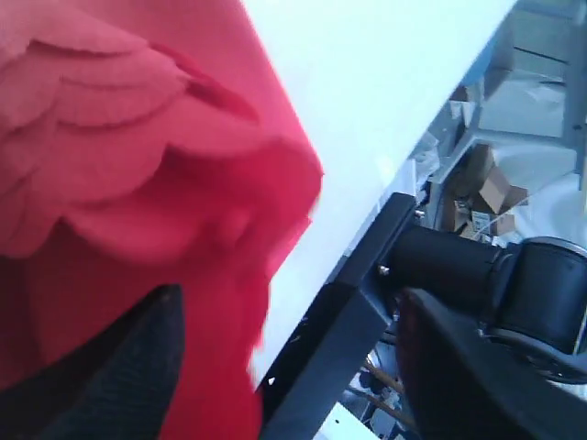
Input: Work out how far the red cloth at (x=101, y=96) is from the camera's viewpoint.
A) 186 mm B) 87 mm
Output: A
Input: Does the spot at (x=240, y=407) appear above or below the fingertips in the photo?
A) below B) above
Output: A
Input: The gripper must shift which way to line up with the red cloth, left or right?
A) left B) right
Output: A
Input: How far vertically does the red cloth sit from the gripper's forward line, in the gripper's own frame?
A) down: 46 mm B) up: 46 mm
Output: B
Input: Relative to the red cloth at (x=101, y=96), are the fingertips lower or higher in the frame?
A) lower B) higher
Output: A
